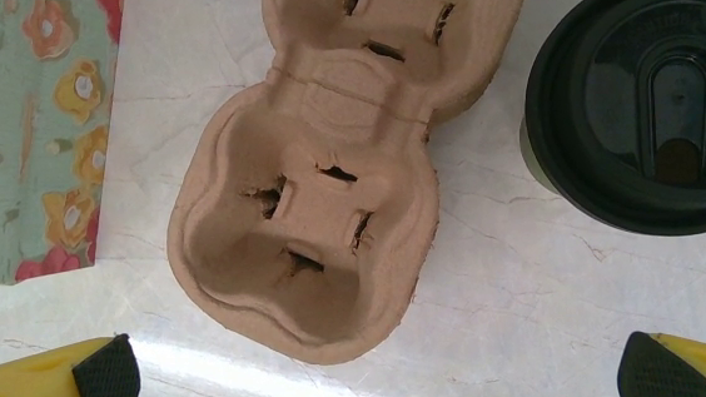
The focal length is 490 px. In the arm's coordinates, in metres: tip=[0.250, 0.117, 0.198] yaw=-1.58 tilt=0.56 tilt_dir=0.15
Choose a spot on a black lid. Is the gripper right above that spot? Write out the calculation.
Black lid: pixel (652, 93)
Spot straight below the gripper: (401, 288)
Gap right in the picture ≈ 0.082 m
Gap up in the picture ≈ 0.066 m
Picture right, in the arm's axes = (cos(yaw), sin(yaw)) = (cos(-1.58), sin(-1.58)) = (-0.009, -1.000)
Picture up, in the arm's axes = (-sin(yaw), cos(yaw)) = (1.000, -0.009)
Move = gap right × picture right + gap up × picture up = 0.082 × (-0.009, -1.000) + 0.066 × (1.000, -0.009) = (0.065, -0.083) m
Goal = tip + move = (0.250, 0.117) + (0.065, -0.083) = (0.315, 0.034) m
Distance to move = √(0.065² + (-0.083)²) = 0.105 m
Lined up (within 0.02 m)? 0.105 ≥ 0.02, so no
